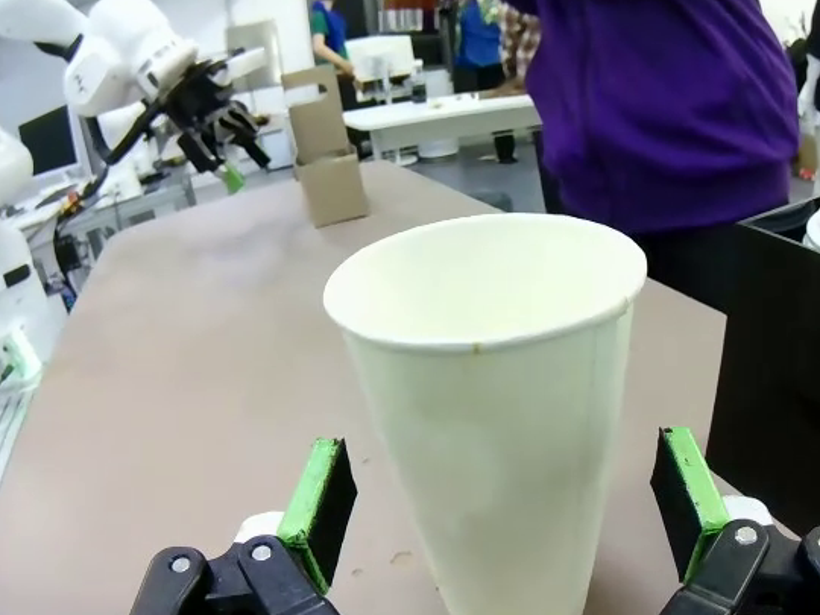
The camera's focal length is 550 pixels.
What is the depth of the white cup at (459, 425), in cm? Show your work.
Real size ≈ 12.6 cm
Edge pixels: (433, 572), (497, 215)
Apparent size = √((497 − 433)² + (572 − 215)²) = 363 px
Distance from the camera = focal length × real size / apparent size = 550 × 12.6 / 363 = 19.1 cm
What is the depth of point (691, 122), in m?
0.530
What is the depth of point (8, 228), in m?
0.678
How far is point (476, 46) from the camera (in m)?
4.505
